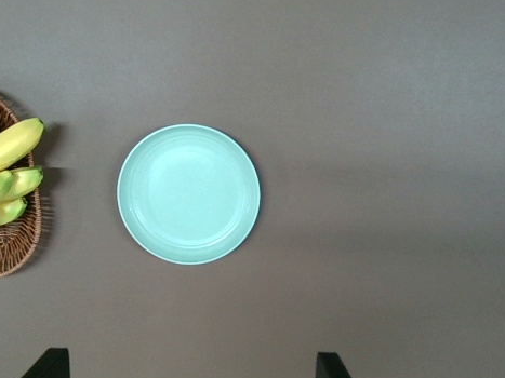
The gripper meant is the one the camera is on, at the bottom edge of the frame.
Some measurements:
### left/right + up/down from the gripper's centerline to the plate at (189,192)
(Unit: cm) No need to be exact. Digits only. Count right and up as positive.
-3, 6

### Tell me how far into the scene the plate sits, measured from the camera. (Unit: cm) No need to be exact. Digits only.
60

